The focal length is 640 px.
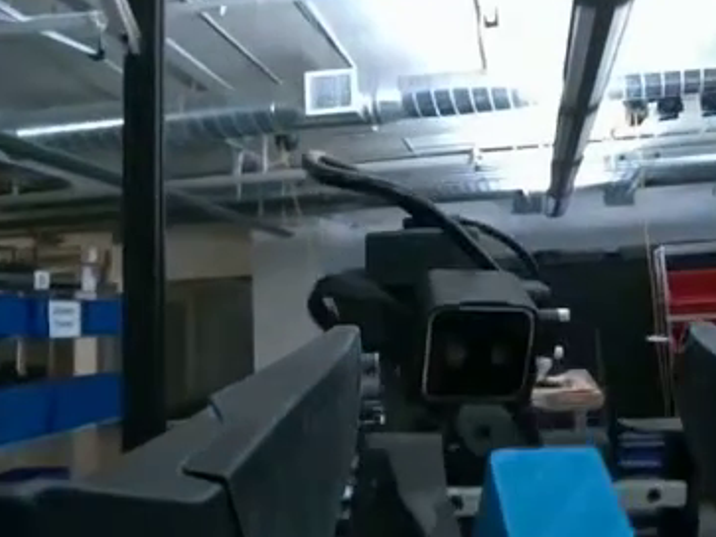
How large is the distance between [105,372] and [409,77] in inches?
108.48

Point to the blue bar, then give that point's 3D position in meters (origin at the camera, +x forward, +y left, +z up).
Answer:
[549, 512], at (0.147, -0.045, -0.058)

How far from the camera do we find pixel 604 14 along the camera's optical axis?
2.06 metres

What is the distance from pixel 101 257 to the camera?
15.335ft

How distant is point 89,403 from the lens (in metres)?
4.12

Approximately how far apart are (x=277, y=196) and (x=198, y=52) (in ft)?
5.04

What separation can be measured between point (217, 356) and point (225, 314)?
1.077 ft

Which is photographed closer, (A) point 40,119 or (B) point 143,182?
(B) point 143,182

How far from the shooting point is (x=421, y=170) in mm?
5079

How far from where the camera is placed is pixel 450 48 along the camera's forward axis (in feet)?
12.75

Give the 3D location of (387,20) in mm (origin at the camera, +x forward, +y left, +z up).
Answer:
(3653, -178, 1442)

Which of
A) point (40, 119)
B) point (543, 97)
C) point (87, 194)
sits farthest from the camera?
point (87, 194)

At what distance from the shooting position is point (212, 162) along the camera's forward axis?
206.87 inches

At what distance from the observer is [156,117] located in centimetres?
77.3

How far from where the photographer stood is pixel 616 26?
2.17 meters

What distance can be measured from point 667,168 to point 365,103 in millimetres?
2375

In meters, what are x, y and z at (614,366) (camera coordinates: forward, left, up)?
(4.271, -1.798, -0.689)

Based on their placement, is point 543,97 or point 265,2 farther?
point 543,97
